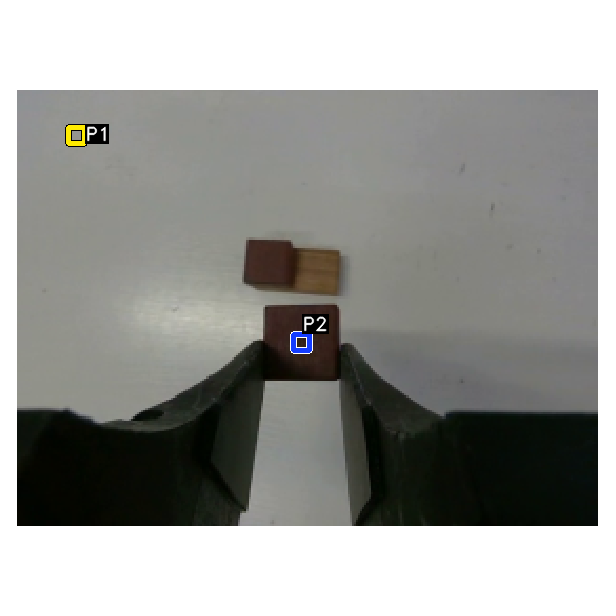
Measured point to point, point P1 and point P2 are 286mm apart.
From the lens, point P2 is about 142mm away.
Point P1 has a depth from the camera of 289mm.
